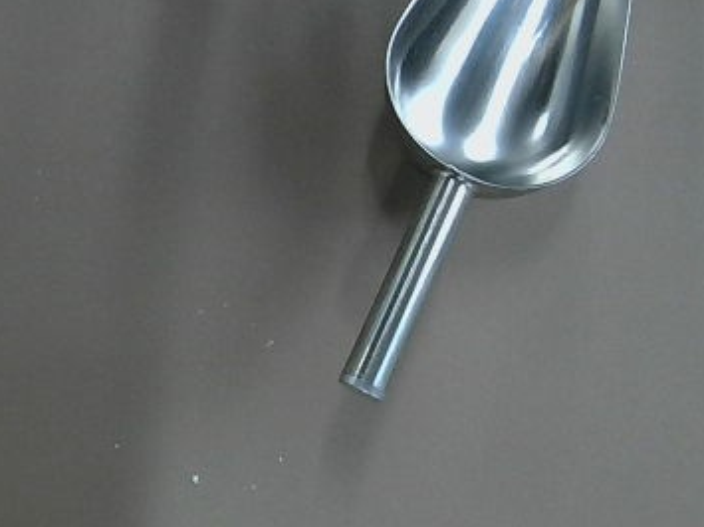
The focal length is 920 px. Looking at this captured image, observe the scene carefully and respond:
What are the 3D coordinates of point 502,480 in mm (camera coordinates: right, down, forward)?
(64, 93, 407)

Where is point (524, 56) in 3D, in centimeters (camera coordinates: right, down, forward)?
(7.5, -9.0, 40.2)

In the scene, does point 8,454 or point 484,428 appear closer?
point 8,454

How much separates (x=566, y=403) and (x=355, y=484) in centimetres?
9.8

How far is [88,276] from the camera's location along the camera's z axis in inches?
15.43

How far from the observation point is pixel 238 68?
15.97 inches

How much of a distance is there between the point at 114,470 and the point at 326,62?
20.1cm

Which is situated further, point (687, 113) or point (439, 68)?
point (687, 113)

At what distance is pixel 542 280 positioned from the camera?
1.363ft

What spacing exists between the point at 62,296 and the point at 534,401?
0.210 m

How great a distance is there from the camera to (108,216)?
39.5cm

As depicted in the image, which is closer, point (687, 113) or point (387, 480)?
point (387, 480)

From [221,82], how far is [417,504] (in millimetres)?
203

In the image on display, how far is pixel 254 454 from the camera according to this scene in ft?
1.298

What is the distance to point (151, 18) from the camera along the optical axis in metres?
0.402

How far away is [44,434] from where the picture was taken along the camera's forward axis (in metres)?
0.386

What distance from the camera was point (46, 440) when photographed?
0.386 meters

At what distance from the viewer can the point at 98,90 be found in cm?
39.8

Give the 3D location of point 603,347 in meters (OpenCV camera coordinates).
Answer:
(0.110, 0.037, 0.417)

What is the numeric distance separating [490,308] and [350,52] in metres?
0.130

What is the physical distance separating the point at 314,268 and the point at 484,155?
0.288 feet
